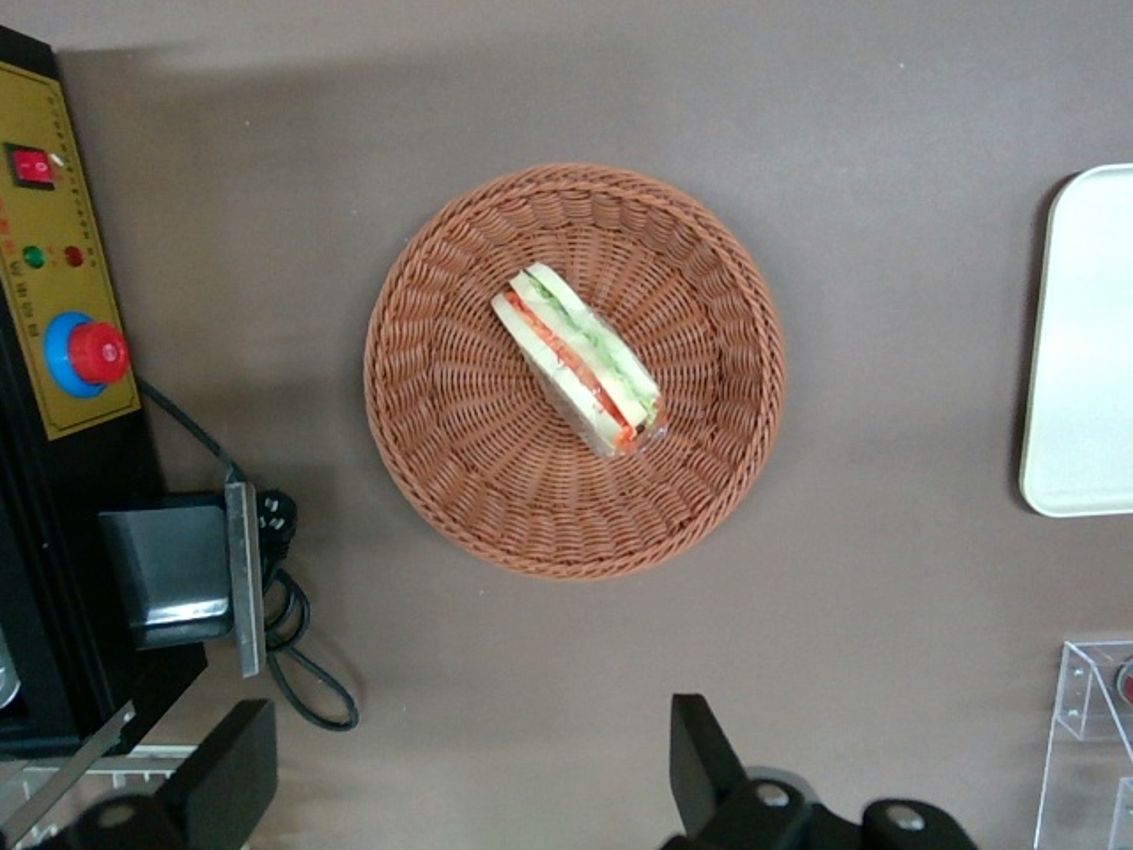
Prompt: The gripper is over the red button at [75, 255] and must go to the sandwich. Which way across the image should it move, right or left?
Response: right

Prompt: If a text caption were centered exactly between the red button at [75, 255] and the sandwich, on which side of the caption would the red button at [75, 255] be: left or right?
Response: left

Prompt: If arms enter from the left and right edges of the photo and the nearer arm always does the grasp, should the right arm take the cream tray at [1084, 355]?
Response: yes

